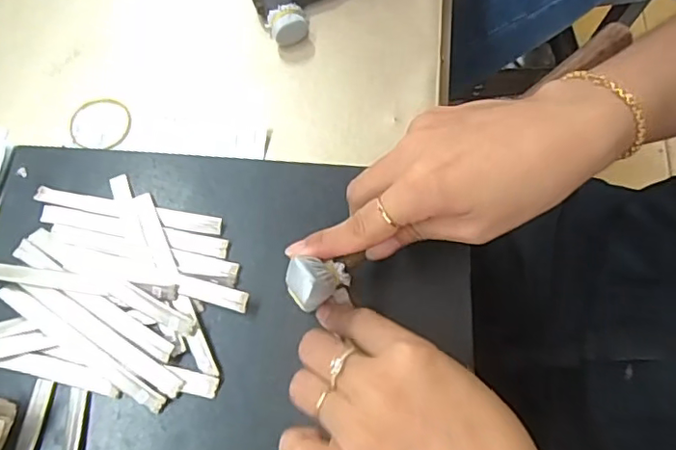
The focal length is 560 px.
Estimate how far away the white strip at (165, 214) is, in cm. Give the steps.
Edges: (36, 194), (222, 227)
Actual span ≈ 12.2 cm
Apparent span = sqrt((222 - 36)^2 + (227 - 194)^2) = 189 px
Depth = focal length * actual span / apparent span = 560 * 12.2 / 189 = 36.1 cm
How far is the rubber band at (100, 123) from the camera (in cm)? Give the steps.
Edges: (67, 124), (132, 124)
Actual span ≈ 4.7 cm
Apparent span = 132 - 67 = 65 px
Depth = focal length * actual span / apparent span = 560 * 4.7 / 65 = 40.5 cm
